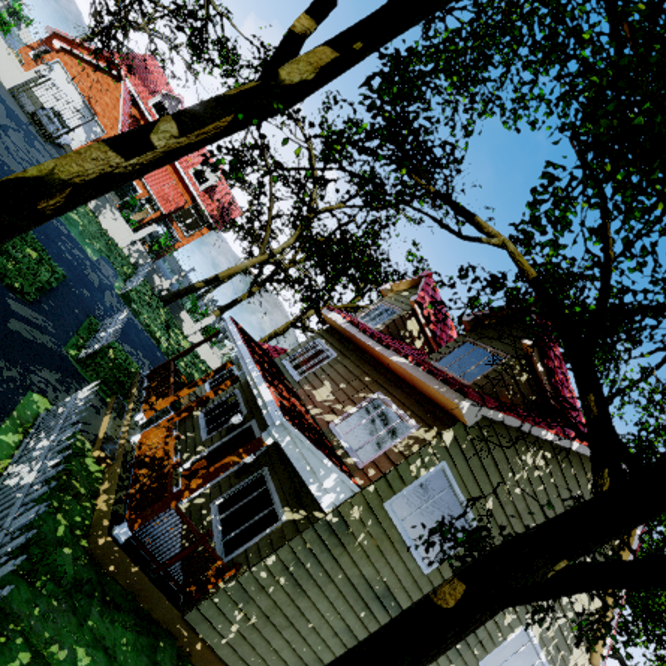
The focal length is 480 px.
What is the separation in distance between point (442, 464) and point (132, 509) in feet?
17.7

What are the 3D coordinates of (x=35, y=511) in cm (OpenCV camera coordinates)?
(-304, 182, 502)

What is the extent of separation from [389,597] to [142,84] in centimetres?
4296

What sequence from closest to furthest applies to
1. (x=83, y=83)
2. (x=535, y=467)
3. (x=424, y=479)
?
(x=424, y=479), (x=535, y=467), (x=83, y=83)

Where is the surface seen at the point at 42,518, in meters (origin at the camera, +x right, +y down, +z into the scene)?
(-4.02, 2.58, 6.82)

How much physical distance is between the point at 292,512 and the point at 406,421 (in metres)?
2.78

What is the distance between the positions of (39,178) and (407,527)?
8242 mm

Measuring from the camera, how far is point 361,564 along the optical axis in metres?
8.85

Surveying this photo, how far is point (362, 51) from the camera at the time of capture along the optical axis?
26.4 feet

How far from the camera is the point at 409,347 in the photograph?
42.7 feet

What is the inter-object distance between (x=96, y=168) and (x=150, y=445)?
5598 mm

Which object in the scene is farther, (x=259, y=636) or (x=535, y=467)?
(x=535, y=467)

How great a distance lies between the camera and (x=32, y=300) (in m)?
11.0

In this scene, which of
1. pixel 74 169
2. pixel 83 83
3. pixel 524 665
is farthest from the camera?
pixel 83 83

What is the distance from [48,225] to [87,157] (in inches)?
479

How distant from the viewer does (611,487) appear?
3.96 meters

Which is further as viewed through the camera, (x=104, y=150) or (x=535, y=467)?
(x=535, y=467)

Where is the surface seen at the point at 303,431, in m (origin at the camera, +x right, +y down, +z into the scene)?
(-0.47, 1.61, 7.88)

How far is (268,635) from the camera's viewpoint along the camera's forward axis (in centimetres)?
858

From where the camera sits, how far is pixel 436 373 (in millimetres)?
9514

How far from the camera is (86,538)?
24.5 ft

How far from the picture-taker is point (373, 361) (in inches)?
489
